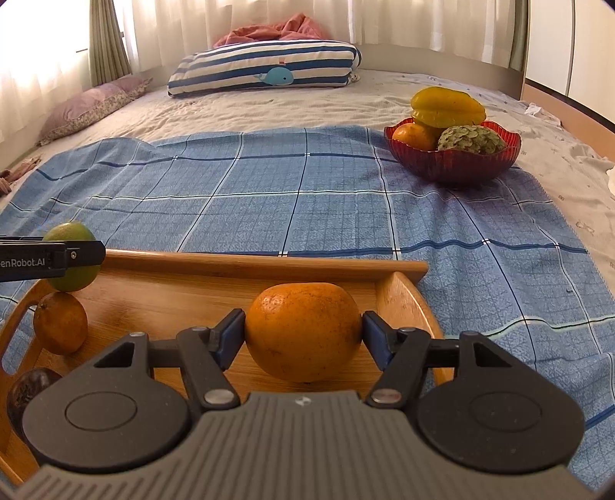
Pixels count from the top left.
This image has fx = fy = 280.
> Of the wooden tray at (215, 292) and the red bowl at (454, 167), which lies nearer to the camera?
the wooden tray
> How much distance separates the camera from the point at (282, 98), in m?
0.714 meters
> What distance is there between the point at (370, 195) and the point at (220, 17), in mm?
1431 millimeters
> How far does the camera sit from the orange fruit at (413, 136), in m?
0.363 meters
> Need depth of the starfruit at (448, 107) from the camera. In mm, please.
340 millimeters
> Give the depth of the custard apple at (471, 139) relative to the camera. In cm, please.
30.2 centimeters
